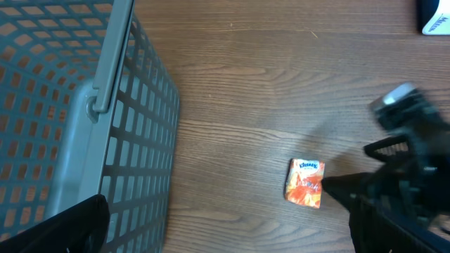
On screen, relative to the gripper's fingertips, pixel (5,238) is lower.
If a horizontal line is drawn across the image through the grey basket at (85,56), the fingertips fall below it.
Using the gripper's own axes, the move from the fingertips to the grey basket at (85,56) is 26 centimetres left, 1 centimetre up and 36 centimetres forward.
